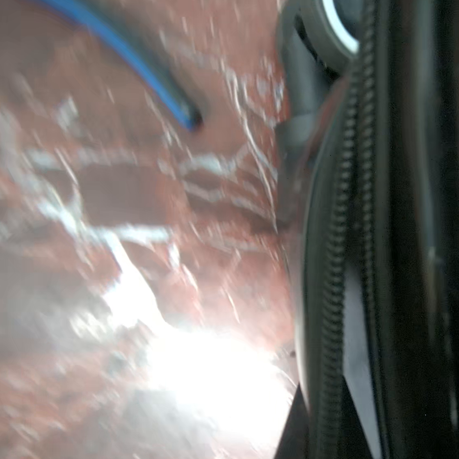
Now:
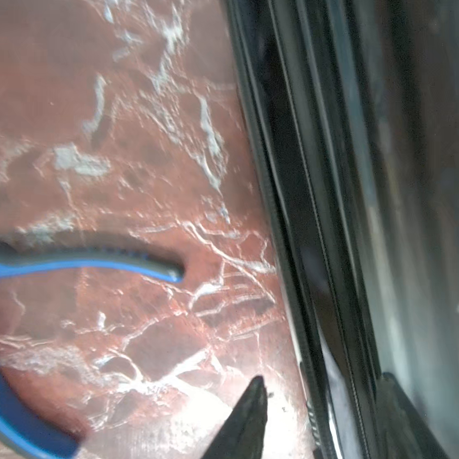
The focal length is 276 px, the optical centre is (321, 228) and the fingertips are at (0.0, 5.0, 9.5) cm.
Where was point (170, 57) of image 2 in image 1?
out of view
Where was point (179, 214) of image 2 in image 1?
[228, 58]
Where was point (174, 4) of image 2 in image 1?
out of view
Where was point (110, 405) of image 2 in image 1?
[20, 220]
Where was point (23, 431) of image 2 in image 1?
out of view
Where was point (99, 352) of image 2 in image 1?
[42, 146]
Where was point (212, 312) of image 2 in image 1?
[203, 195]
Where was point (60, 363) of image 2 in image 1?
out of view
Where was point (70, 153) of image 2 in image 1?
out of view
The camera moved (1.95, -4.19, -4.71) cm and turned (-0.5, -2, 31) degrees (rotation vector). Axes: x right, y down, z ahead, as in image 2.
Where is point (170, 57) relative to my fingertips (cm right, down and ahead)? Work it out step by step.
Match in image 1: out of view, so can't triangulate
Depth by eye: about 20.3 cm
Right of the camera: about -11.2 cm
Down from the camera: about -11.8 cm
From the fingertips = (right, down, depth) - fingertips = (-11.2, -11.8, 20.3) - (0.0, 5.0, 9.5) = (-11.2, -16.8, 10.8) cm
Would the fingertips close on that exact spot? no
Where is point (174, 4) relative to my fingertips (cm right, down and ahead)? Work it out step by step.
Match in image 1: out of view, so can't triangulate
Depth by eye: about 20.5 cm
Right of the camera: about -11.0 cm
Down from the camera: about -15.7 cm
From the fingertips = (right, down, depth) - fingertips = (-11.0, -15.7, 20.5) - (0.0, 5.0, 9.5) = (-11.0, -20.7, 11.0) cm
Would the fingertips close on that exact spot? no
